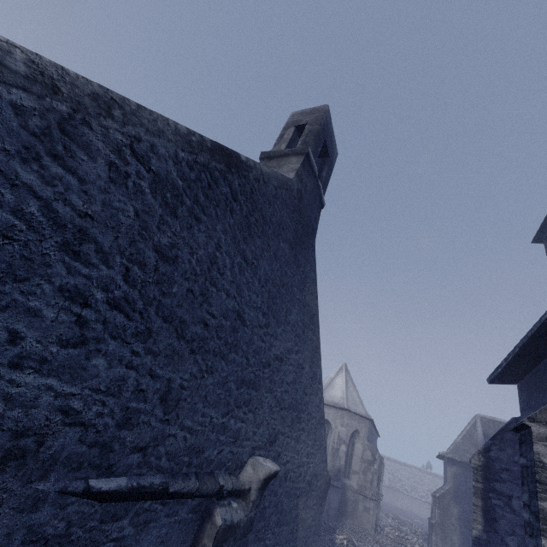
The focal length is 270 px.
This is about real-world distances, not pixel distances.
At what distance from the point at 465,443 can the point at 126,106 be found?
3328 cm

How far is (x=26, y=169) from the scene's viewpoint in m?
1.76

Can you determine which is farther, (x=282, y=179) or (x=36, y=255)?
(x=282, y=179)

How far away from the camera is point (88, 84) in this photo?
212 centimetres

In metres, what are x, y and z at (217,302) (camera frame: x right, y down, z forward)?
(-0.77, 0.41, 3.77)

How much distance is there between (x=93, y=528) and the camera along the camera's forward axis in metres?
2.44

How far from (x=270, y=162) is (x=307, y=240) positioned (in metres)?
2.20

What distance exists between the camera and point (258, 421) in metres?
5.10

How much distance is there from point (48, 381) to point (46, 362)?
0.14 meters

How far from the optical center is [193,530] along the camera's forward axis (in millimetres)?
3775

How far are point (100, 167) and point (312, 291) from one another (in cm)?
572

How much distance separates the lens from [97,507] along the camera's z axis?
2457 millimetres

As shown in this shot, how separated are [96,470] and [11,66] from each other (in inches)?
122

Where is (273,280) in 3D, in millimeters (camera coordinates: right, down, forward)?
(-8, 142, 5344)

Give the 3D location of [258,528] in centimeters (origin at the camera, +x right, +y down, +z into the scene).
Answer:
(-29, 488, 523)

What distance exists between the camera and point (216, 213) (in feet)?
11.7

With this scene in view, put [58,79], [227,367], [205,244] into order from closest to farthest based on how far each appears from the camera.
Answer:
1. [58,79]
2. [205,244]
3. [227,367]

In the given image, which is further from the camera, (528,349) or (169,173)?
(528,349)

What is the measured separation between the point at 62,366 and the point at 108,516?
1651 millimetres

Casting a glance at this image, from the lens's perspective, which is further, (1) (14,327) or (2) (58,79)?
(2) (58,79)

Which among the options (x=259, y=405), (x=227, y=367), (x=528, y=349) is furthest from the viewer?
(x=528, y=349)

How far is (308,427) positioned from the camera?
7.18m

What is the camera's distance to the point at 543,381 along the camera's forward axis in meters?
6.41
